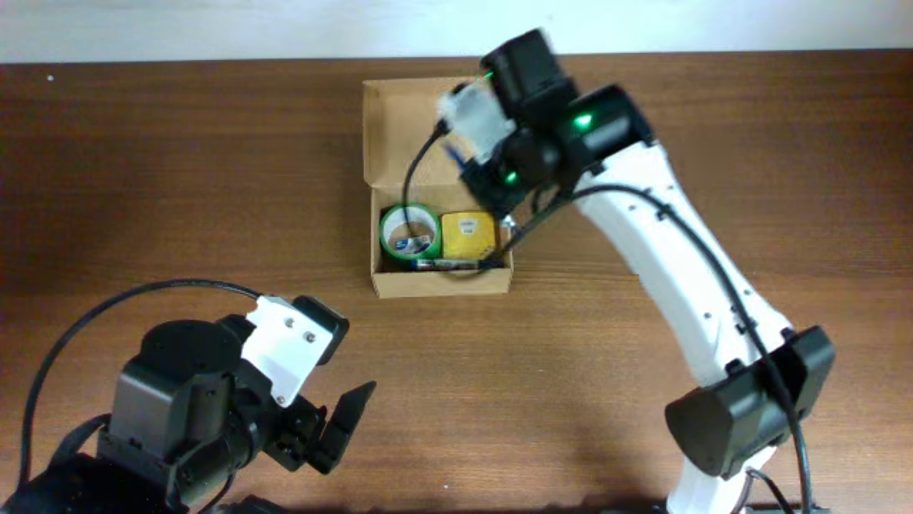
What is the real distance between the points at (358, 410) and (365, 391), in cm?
4.4
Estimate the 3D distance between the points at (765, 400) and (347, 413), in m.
0.301
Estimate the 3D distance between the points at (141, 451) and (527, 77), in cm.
39.7
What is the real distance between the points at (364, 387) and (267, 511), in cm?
24.8
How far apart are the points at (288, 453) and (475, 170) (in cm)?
32.2
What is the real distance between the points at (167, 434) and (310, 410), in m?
0.127
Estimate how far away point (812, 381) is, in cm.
45.1
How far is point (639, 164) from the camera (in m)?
0.490
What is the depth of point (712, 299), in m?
0.457
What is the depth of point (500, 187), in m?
0.669
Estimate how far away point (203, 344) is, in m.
0.400
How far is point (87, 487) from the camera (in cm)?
36.6
